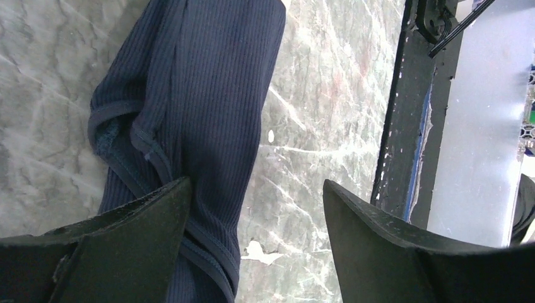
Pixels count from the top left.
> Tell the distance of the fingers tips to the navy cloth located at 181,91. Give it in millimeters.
62
